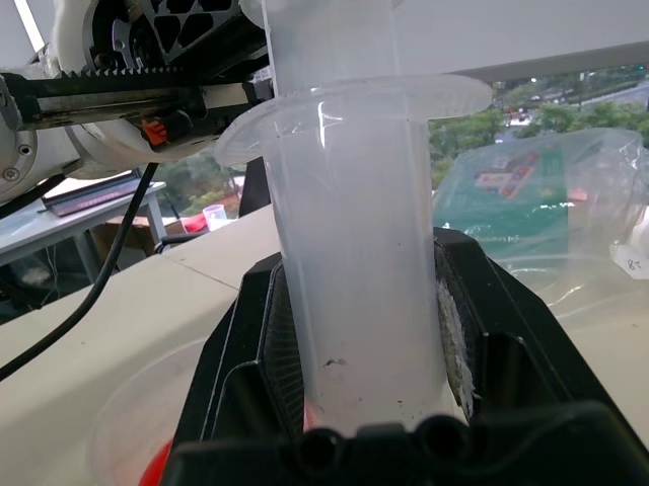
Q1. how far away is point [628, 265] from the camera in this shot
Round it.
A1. approximately 32 centimetres

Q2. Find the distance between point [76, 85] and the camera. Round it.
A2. approximately 10 centimetres

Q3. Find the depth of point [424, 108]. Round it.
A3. approximately 7 centimetres

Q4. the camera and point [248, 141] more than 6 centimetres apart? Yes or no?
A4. yes

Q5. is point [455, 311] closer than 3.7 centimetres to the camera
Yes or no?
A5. no

